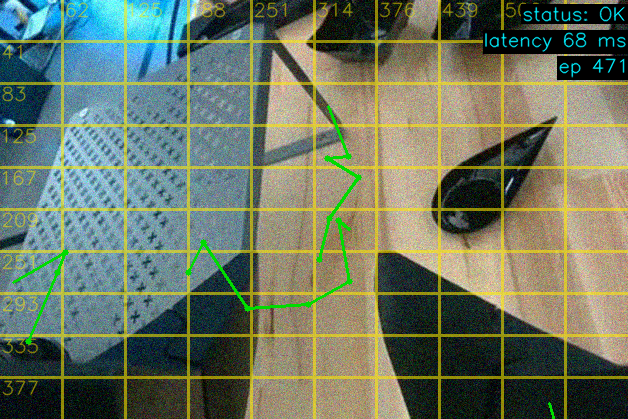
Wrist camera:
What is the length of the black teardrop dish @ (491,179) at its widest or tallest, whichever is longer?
3.1 in
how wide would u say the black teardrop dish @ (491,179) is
1.4 in
